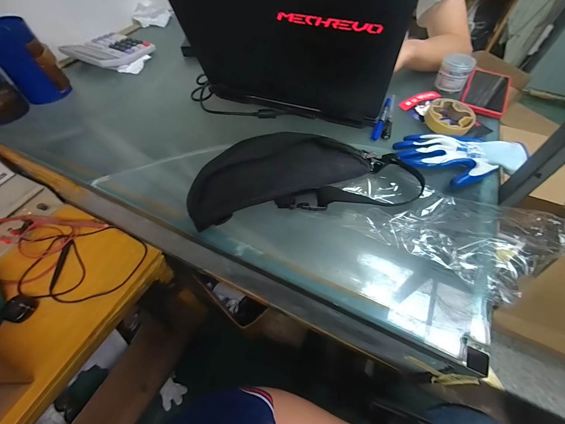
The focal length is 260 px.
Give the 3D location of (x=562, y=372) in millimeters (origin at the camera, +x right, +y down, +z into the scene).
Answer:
(501, 286, 465)

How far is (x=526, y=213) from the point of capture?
335 mm

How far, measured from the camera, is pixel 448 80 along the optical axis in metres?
0.545

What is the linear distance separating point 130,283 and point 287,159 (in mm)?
404

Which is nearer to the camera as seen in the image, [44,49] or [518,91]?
[44,49]

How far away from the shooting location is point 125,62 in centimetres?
62.8

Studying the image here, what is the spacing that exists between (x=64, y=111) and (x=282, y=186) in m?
0.587

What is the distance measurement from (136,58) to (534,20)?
2270 mm

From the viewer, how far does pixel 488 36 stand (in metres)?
1.417

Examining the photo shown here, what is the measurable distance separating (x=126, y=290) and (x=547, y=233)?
2.187 ft

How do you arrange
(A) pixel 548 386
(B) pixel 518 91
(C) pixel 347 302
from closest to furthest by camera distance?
1. (C) pixel 347 302
2. (A) pixel 548 386
3. (B) pixel 518 91

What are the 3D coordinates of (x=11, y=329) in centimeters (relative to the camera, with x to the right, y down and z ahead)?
(-49.1, 21.4, 47.5)

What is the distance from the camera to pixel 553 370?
46.8 cm

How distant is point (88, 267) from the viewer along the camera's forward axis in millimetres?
536

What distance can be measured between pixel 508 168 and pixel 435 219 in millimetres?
181

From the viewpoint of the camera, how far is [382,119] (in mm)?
507

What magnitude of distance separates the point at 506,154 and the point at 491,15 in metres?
1.481

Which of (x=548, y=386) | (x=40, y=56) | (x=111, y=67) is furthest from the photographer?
(x=111, y=67)

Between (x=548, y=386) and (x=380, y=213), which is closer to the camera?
(x=380, y=213)

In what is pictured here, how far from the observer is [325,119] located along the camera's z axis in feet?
1.653

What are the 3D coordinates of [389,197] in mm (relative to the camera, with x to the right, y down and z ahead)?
(166, -23, 402)

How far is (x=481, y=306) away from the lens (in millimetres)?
311

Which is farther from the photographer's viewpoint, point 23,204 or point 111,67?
point 111,67
